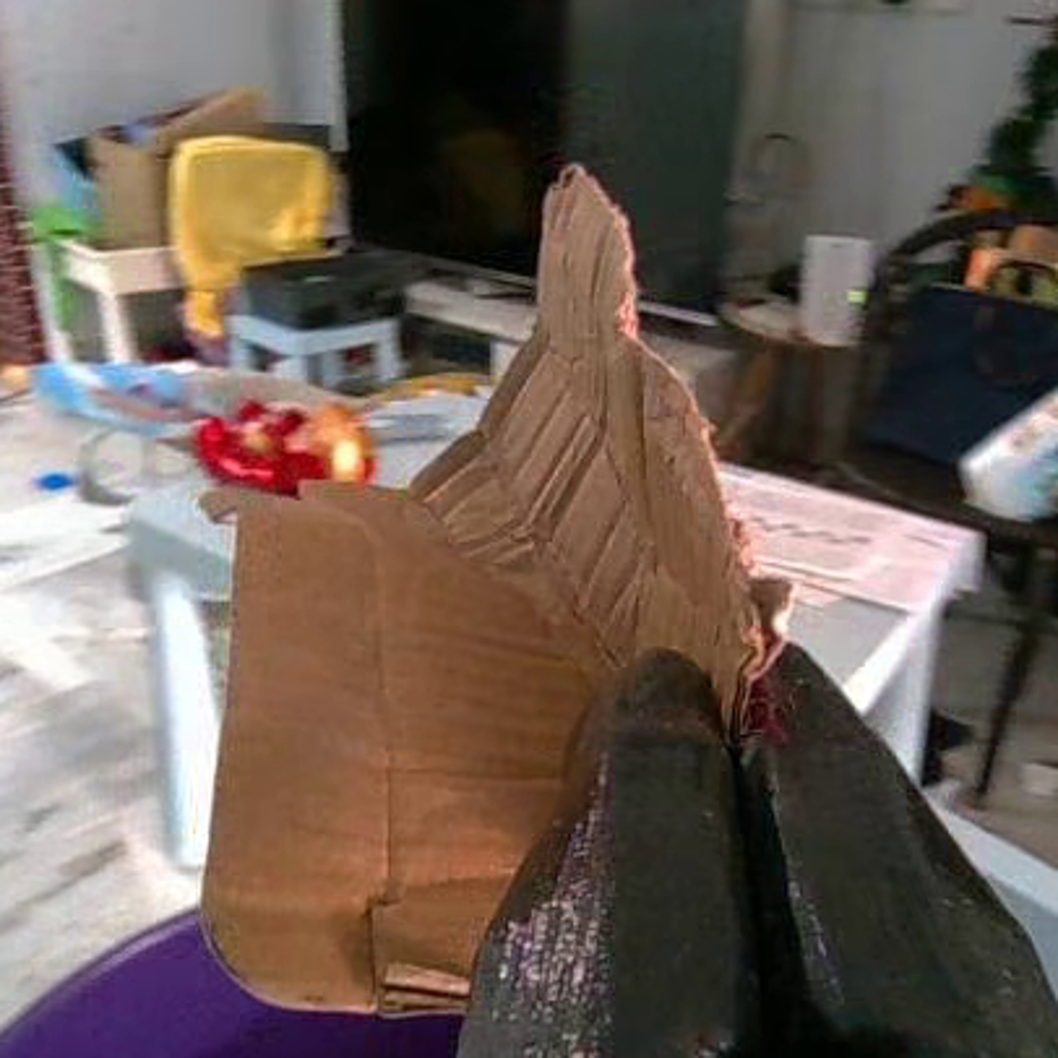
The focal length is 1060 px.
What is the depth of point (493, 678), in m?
0.15
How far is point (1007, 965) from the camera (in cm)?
6.2
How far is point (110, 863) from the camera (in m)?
1.23
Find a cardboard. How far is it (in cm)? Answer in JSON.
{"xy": [433, 626], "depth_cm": 15.3}
